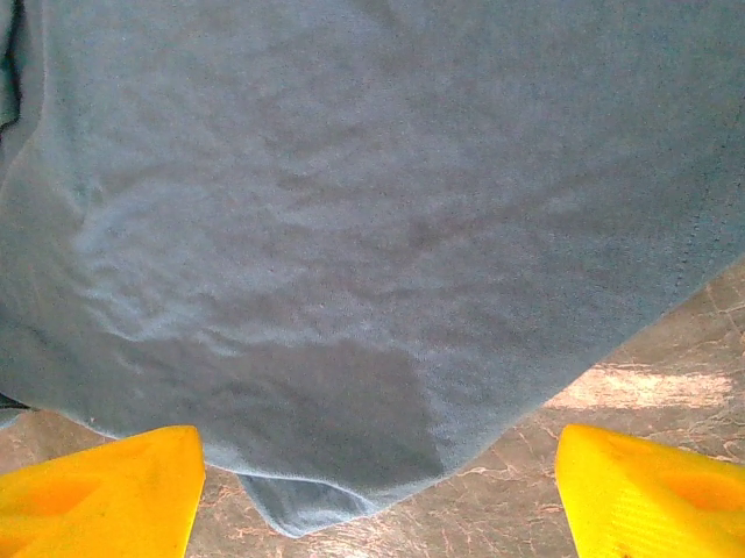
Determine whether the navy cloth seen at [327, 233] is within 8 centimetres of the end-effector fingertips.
no
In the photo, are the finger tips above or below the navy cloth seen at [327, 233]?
below
